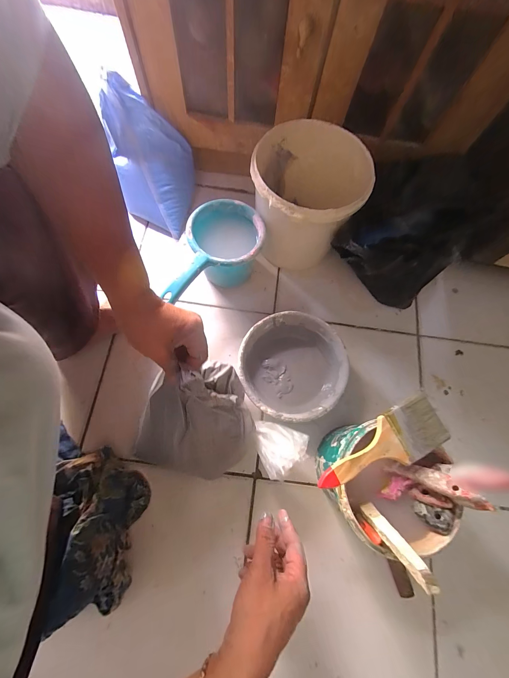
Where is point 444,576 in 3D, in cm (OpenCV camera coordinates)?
(31.6, 39.5, 44.5)

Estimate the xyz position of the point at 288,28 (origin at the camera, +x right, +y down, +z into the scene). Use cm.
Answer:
(5.5, -49.7, 42.8)

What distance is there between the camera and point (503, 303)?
22.98 inches

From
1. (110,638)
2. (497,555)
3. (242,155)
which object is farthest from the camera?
(242,155)

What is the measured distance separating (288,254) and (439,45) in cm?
37.8

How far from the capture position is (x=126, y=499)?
46.5 cm

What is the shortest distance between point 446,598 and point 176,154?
97.0 cm

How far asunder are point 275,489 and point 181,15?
0.801 m

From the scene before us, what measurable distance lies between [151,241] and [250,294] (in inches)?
11.00

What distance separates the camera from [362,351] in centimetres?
56.8

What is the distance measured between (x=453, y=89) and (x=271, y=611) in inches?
31.57

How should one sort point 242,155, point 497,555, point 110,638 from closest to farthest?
point 110,638, point 497,555, point 242,155

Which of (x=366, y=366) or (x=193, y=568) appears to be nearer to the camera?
(x=193, y=568)

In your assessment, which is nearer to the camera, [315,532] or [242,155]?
[315,532]

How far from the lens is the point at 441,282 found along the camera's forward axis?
59.9 centimetres

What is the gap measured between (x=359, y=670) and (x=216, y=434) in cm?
42.6

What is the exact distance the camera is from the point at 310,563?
1.467ft

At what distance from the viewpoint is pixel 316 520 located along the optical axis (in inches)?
18.33

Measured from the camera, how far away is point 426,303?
1.929ft

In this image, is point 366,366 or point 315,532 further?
point 366,366

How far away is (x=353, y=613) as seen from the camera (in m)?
0.429

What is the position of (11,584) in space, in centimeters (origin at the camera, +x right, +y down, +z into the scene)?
(-16.0, 16.2, 17.6)

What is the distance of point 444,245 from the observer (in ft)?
1.626
